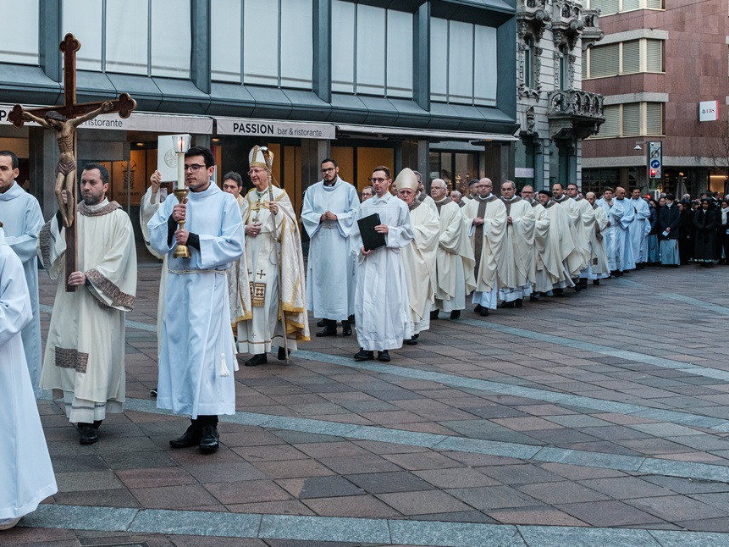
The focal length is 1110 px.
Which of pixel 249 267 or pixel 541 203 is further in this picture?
pixel 541 203

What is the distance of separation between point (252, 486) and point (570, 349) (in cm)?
668

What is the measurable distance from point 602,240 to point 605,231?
266 cm

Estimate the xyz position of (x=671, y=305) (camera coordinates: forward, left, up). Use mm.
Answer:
(17855, -4793, -491)

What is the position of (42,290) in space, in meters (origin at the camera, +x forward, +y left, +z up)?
(17.70, 5.21, -0.27)

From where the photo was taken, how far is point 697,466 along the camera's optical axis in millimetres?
6814

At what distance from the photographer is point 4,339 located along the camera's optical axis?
494cm

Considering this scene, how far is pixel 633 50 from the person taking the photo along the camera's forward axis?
5919 centimetres

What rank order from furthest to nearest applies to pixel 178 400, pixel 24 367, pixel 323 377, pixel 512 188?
pixel 512 188
pixel 323 377
pixel 178 400
pixel 24 367

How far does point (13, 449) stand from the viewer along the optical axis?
5008 mm

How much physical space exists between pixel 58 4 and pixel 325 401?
1719 centimetres

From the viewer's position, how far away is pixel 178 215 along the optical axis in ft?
22.1

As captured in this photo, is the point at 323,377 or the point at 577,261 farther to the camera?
the point at 577,261

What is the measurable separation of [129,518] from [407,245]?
7226 mm

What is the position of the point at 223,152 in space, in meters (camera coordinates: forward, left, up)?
(27.87, 3.56, 3.05)

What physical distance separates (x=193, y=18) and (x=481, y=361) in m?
17.2

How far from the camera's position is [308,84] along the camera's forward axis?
94.7 ft

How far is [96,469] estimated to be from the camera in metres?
6.30

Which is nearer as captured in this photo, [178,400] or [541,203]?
[178,400]

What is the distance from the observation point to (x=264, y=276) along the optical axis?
34.3ft

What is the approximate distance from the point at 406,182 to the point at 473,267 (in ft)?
10.6

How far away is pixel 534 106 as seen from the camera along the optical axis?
40748mm

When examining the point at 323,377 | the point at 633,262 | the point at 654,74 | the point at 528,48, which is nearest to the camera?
the point at 323,377
